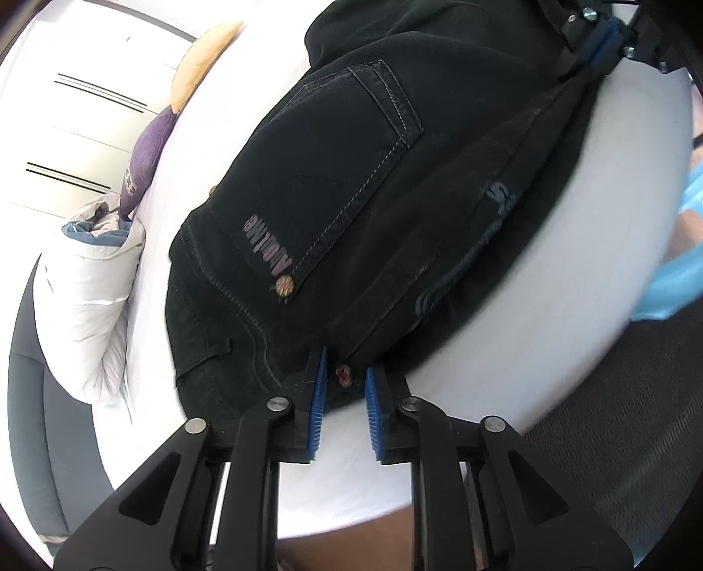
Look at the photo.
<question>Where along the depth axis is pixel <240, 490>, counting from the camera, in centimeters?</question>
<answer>Close to 4.4 centimeters.</answer>
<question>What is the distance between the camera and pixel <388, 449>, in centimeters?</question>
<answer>Depth: 6.3 centimeters.</answer>
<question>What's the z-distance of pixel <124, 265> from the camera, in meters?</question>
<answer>0.511 meters or so.</answer>
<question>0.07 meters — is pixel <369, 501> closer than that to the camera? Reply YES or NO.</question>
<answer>NO</answer>
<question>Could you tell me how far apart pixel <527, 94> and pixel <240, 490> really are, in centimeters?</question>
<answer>Just about 19.2 centimeters.</answer>
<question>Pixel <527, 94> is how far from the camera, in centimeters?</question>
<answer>Somewhere near 9.1 centimeters.</answer>
